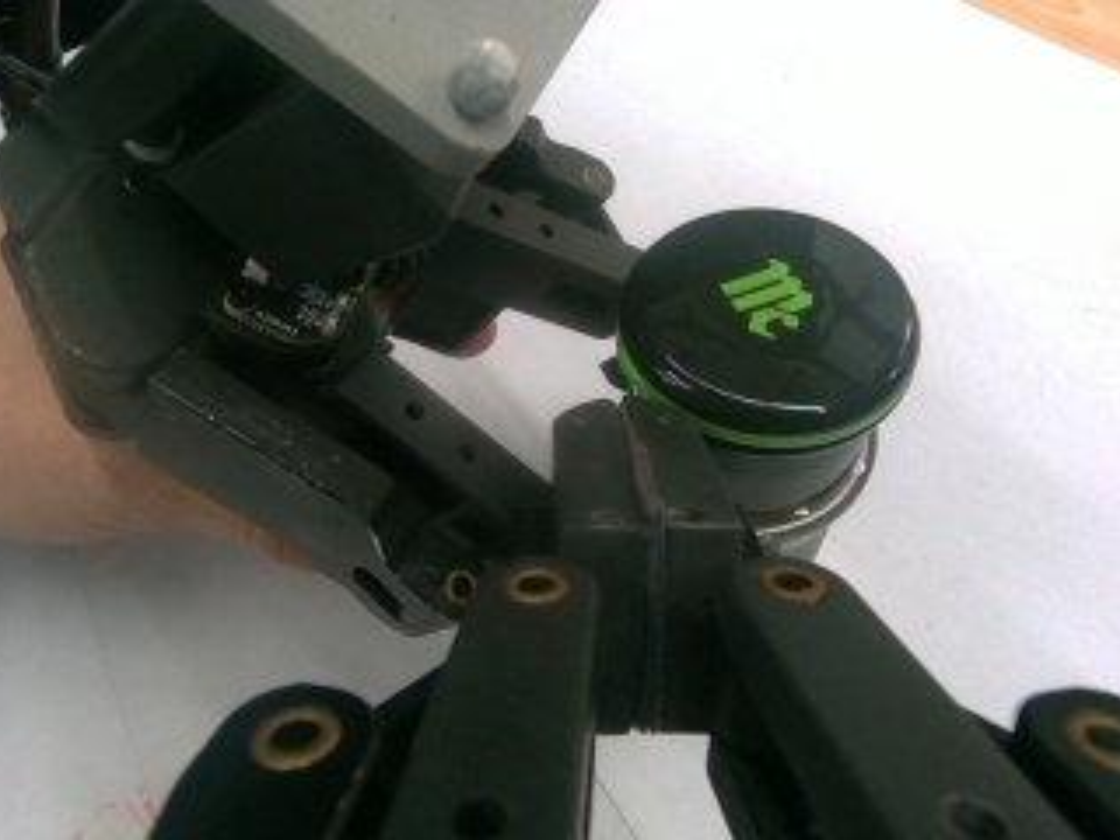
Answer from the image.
A grasp on the round green flip lid requires a jaw opening of about 3.9 cm.
